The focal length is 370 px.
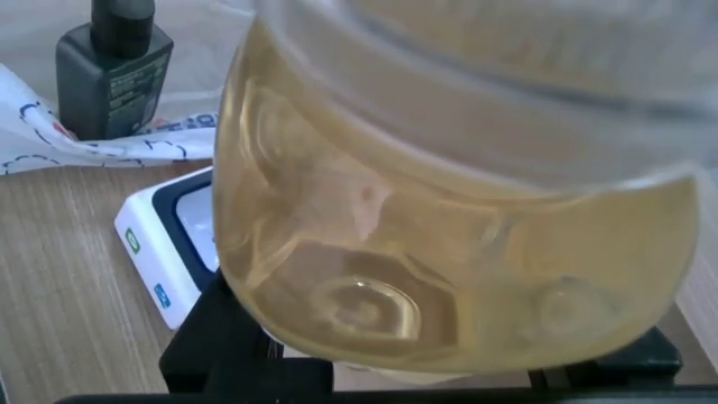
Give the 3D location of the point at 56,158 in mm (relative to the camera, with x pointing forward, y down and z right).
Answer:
(258, -30, -215)

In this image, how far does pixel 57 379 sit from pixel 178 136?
7.20 inches

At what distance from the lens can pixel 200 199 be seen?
0.279m

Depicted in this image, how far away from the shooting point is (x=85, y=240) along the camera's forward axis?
0.274 meters

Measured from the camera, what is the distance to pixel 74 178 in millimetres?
285

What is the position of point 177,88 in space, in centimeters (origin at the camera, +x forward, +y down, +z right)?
(35.4, -10.9, -17.6)

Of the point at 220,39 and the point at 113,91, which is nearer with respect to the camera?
the point at 113,91

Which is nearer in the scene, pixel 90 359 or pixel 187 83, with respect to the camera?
pixel 90 359

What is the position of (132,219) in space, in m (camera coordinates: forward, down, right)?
(0.259, 0.014, -0.161)

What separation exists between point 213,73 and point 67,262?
0.217 metres

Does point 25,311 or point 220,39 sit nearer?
point 25,311

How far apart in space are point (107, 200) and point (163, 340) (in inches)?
4.74

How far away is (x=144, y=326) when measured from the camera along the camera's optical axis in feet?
0.895

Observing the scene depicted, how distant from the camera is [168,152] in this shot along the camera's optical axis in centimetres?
27.7

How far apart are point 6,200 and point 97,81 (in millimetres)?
113

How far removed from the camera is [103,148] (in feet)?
0.816

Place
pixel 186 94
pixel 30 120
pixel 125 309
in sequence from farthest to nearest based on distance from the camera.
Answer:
pixel 186 94 → pixel 125 309 → pixel 30 120

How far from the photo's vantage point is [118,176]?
0.302 m

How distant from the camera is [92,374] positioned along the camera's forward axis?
0.806 feet

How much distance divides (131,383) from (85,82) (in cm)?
20.8

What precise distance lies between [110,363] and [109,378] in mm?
10

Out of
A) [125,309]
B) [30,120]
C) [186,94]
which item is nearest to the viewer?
[30,120]

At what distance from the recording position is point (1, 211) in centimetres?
25.3
